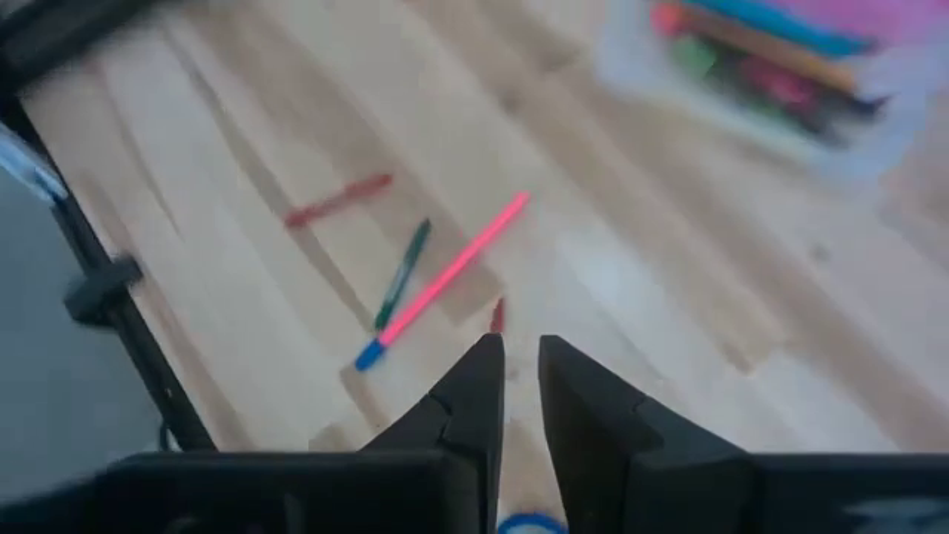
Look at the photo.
Prompt: how much do we shift the wrist sideways to center the fingers on the pink pencil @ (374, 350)
A rough figure will do. Say it as you would aloud.
Response: Left by eight centimetres.

Prompt: Along the gripper's pointing direction, how far is the fingertip plane from the pink pencil? A rough figure will do. Say it as you would aloud.
Response: Twenty centimetres.

